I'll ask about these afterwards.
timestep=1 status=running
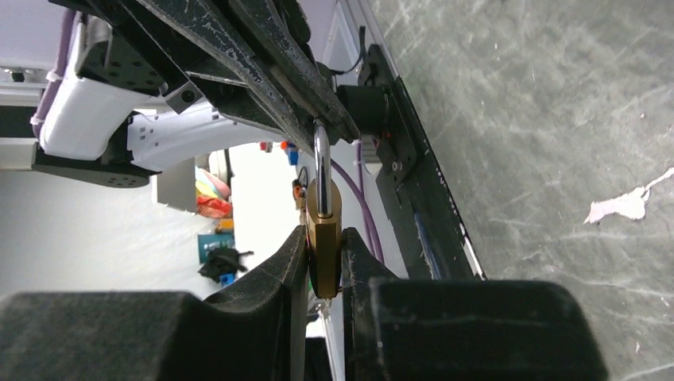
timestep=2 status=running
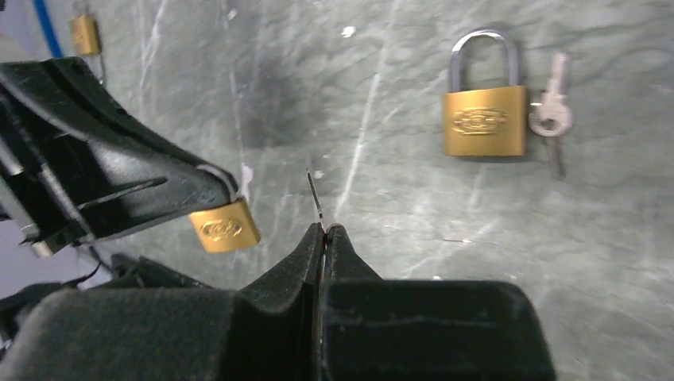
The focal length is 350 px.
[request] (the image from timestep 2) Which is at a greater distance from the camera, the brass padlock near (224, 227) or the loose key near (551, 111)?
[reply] The brass padlock
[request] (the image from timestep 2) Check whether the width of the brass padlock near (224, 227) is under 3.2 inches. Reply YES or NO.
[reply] YES
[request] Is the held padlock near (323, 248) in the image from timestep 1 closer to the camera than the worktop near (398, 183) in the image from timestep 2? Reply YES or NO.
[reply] YES
